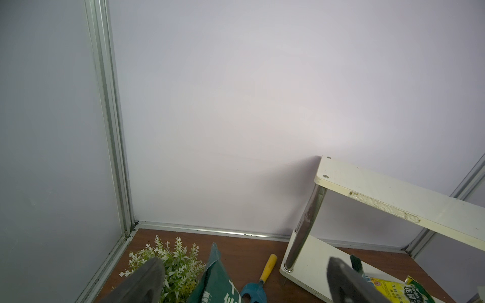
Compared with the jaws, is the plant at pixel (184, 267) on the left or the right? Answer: Left.
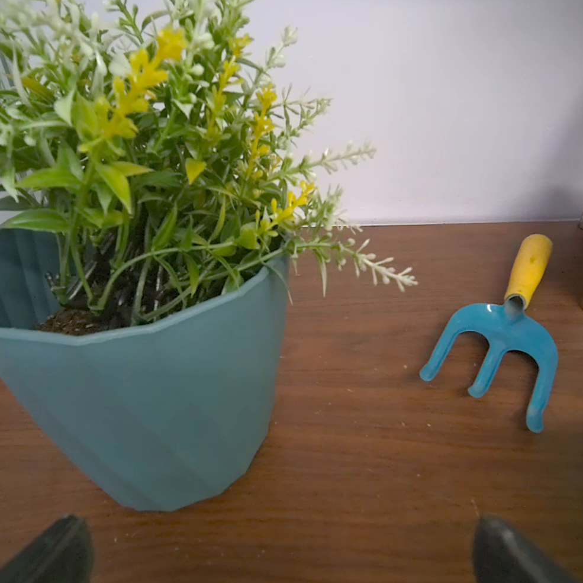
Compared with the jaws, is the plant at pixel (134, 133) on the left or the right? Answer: Left.
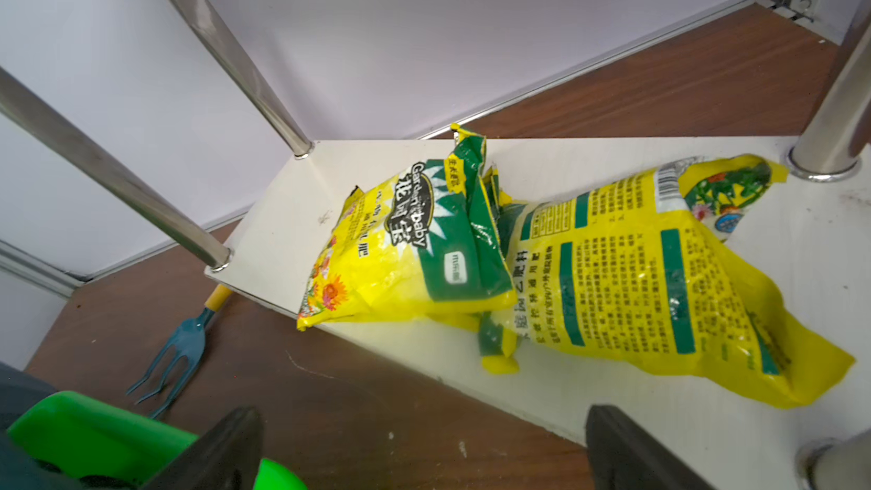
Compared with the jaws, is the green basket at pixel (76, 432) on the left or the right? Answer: Left.
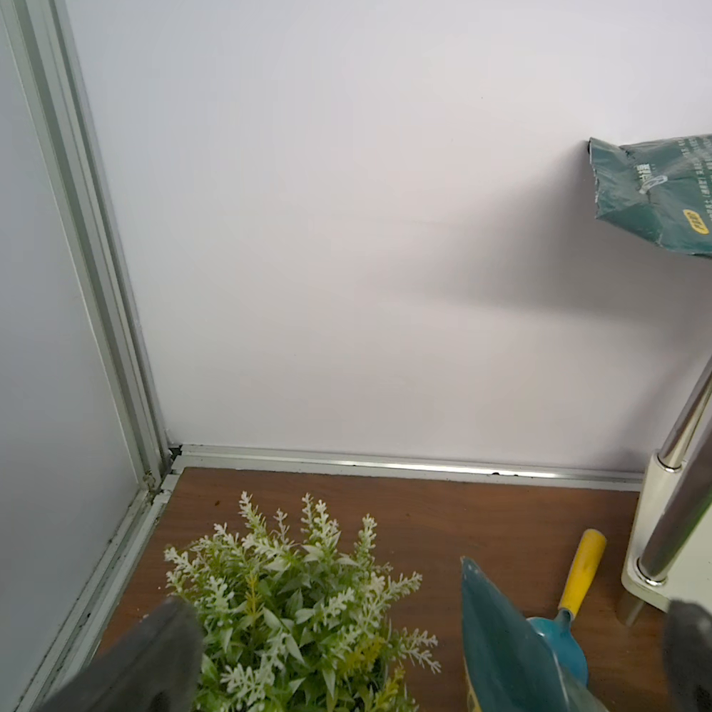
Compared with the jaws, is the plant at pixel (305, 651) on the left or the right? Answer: Left.
